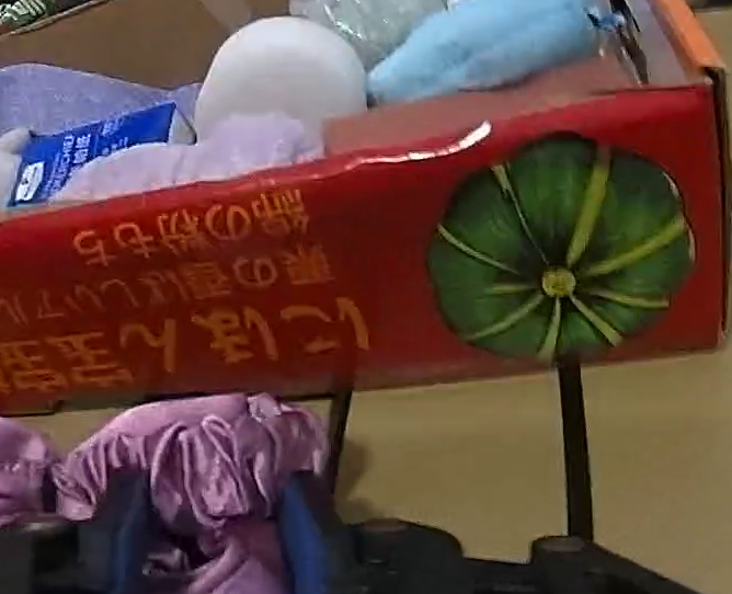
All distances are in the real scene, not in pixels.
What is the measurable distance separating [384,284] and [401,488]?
0.148 feet

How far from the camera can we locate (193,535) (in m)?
0.127

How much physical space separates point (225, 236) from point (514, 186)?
0.203 feet

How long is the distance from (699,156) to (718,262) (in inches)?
1.08

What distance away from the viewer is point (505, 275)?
17.3cm

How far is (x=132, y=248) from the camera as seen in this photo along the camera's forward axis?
0.178 m

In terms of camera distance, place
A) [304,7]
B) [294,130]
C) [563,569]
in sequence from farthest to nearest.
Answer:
[304,7], [294,130], [563,569]

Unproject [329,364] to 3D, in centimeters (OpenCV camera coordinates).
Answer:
(-0.9, 1.6, 19.7)

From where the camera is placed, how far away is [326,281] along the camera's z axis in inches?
7.04

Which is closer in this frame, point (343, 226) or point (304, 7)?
point (343, 226)

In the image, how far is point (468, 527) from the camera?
16.5 centimetres

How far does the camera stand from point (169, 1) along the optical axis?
14.42 inches

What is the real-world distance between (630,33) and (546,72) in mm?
30

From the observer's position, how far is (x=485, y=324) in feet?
0.597

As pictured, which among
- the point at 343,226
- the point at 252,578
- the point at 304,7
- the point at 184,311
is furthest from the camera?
the point at 304,7

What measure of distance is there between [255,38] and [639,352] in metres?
0.164

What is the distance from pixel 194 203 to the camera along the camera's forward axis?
0.168 meters

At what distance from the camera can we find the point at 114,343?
0.201 m

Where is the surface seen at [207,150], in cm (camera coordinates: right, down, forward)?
(-4.4, -4.1, 22.4)

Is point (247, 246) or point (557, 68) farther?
point (557, 68)

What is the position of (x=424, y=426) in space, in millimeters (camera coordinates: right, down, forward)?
(14, 30, 190)

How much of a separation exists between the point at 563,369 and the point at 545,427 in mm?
19

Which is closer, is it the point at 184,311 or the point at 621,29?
the point at 184,311
